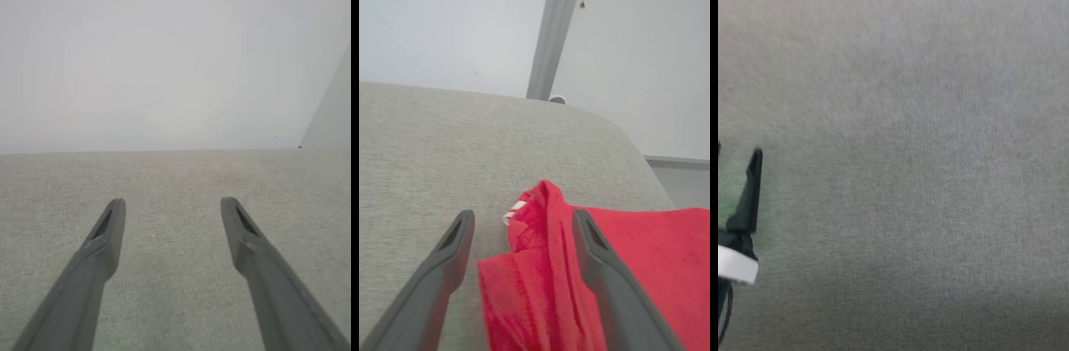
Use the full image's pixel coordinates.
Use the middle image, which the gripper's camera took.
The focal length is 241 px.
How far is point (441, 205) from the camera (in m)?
0.18
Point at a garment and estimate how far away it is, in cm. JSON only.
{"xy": [668, 273], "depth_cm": 16.2}
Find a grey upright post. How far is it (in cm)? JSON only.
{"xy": [549, 48], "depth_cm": 44.5}
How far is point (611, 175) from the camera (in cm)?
25.6
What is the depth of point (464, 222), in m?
0.10
